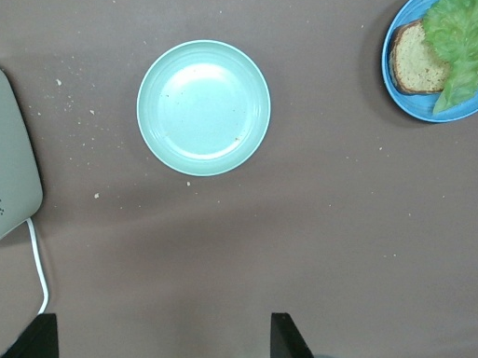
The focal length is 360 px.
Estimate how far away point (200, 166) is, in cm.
56.7
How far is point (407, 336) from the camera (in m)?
0.66
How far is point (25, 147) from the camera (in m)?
0.54
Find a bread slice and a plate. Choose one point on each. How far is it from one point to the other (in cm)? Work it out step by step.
Bread slice: pixel (418, 72), depth ~ 52.9 cm
Plate: pixel (202, 112), depth ~ 55.4 cm
Difference in the image plane ~ 32.3 cm
Depth difference = 55.4 - 52.9 = 2.5 cm
Total distance = sqrt(difference in the image plane**2 + depth difference**2) = sqrt(32.3**2 + 2.5**2) = 32.4 cm
